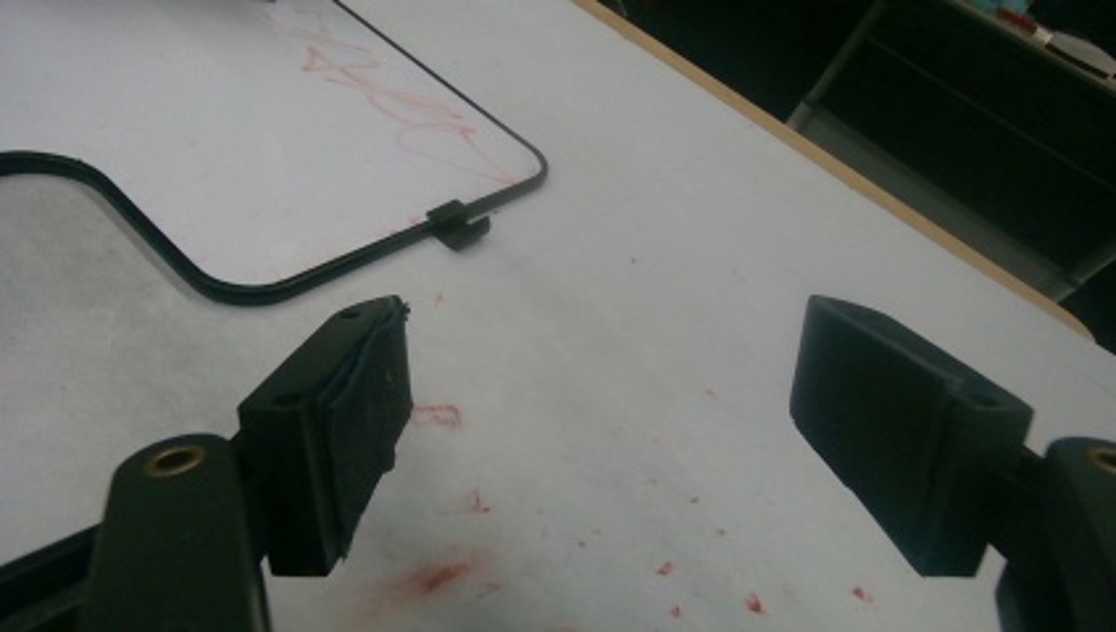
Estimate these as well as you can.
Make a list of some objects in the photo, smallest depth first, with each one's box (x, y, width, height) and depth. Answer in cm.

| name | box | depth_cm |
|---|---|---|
| black wire frame | [0, 0, 547, 305] | 17.2 |
| black clip | [426, 200, 64, 53] | 21.7 |

